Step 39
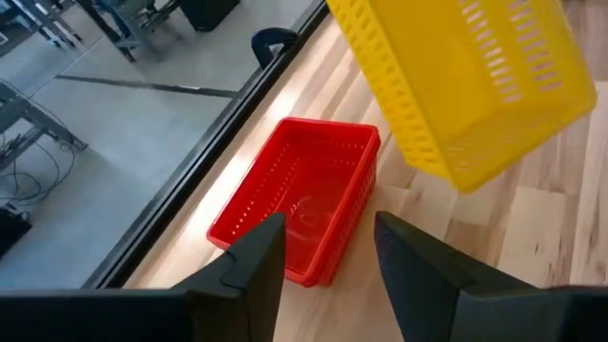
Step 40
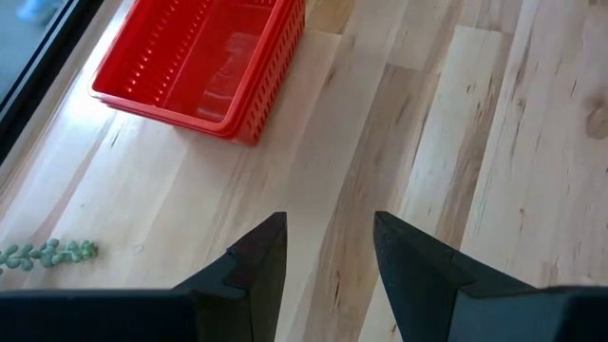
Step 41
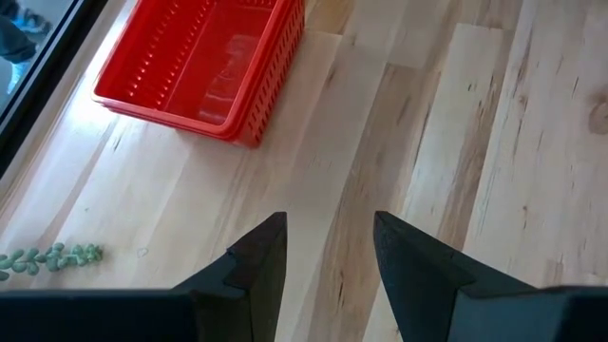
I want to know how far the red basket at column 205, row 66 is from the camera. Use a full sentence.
In this image, the depth of the red basket at column 205, row 66 is roughly 273 mm.
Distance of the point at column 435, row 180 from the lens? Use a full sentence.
The point at column 435, row 180 has a depth from the camera of 220 mm.
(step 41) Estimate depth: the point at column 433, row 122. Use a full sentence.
Measured from the camera, the point at column 433, row 122 is 233 mm away.
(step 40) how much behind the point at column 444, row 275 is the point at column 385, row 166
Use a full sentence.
The offset in depth of the point at column 385, row 166 relative to the point at column 444, row 275 is 168 mm.
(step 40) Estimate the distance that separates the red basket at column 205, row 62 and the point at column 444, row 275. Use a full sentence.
The distance from the red basket at column 205, row 62 to the point at column 444, row 275 is 268 mm.
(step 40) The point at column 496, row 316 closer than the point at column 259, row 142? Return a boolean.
True
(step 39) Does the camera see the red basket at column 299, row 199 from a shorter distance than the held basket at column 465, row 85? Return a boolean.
False
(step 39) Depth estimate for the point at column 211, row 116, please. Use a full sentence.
The camera depth at the point at column 211, row 116 is 2318 mm.
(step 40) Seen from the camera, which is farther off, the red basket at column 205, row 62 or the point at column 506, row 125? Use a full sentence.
Ranking the red basket at column 205, row 62 and the point at column 506, row 125 by depth, the farther comes out as the red basket at column 205, row 62.
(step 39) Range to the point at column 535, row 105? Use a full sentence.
The camera sees the point at column 535, row 105 at a depth of 234 mm.
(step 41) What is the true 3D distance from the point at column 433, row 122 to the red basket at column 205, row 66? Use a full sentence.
The estimated distance from the red basket at column 205, row 66 to the point at column 433, row 122 is 199 mm.
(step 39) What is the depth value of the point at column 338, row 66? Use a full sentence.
The z-distance from the camera to the point at column 338, row 66 is 489 mm.
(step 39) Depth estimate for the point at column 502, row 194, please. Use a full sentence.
The distance from the camera to the point at column 502, row 194 is 279 mm.
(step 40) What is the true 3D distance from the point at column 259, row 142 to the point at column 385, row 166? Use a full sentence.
The point at column 259, row 142 and the point at column 385, row 166 are 103 mm apart.
